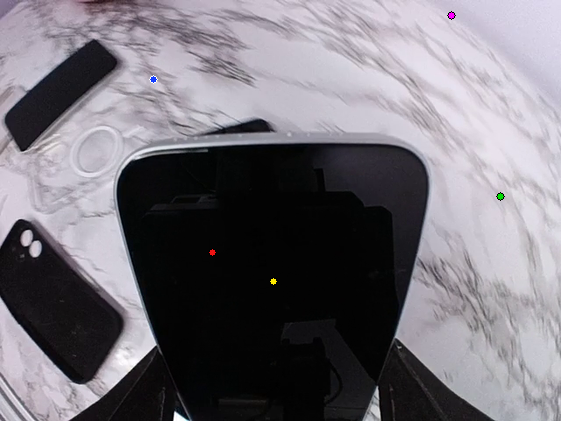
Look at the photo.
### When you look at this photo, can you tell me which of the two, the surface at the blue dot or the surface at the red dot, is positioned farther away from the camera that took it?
The surface at the blue dot is deeper.

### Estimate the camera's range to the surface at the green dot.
Roughly 26.0 centimeters.

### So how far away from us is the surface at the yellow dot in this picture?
7.4 centimeters, roughly.

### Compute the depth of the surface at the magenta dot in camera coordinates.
Roughly 35.7 centimeters.

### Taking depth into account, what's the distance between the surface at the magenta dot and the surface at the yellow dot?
My estimate is 51.9 centimeters.

